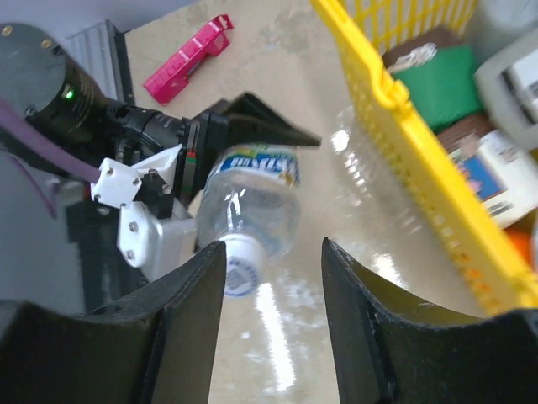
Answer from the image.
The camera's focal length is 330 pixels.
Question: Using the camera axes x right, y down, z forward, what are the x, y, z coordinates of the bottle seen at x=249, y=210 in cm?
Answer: -1.5, 0.2, 19.0

